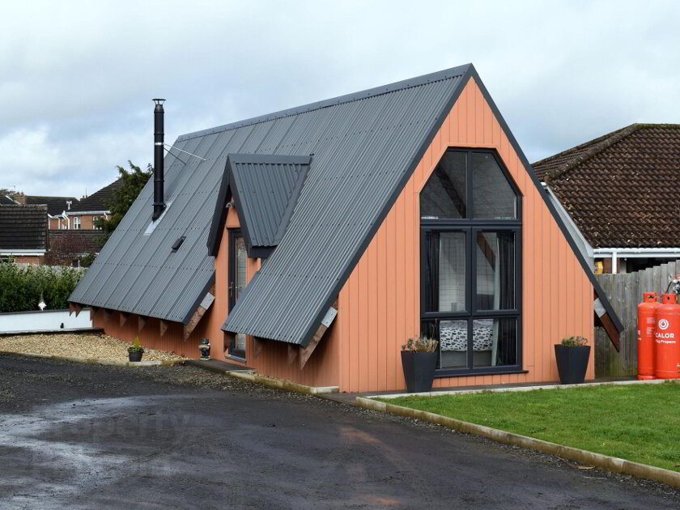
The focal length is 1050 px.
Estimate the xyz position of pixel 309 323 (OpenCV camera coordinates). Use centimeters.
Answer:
(-45, 102, 1564)

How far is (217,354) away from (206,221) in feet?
11.3

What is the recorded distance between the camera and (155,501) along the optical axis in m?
9.00

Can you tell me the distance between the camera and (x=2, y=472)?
33.0 ft

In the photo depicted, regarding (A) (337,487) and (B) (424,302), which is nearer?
(A) (337,487)

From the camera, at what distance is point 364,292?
15953mm

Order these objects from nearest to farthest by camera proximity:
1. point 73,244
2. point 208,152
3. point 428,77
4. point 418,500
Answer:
point 418,500
point 428,77
point 208,152
point 73,244

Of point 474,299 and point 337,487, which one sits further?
point 474,299

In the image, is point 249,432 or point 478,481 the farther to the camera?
point 249,432

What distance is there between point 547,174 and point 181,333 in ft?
36.9

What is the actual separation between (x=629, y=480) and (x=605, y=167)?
2006 centimetres

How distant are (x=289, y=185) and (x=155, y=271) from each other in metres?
5.64

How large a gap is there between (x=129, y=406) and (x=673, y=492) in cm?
788

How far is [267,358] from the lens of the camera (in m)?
18.0

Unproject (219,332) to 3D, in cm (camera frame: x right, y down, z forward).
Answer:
(-235, 151, 2045)

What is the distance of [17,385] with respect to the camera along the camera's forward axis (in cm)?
1720

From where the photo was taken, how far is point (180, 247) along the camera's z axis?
903 inches

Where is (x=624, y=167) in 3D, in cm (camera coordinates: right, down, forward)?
(796, -246, 2928)

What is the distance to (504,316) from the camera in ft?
55.9

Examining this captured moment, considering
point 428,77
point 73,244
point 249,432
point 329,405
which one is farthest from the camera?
point 73,244

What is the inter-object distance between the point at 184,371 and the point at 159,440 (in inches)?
290

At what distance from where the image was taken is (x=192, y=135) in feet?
93.0

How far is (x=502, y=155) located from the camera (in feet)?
55.7
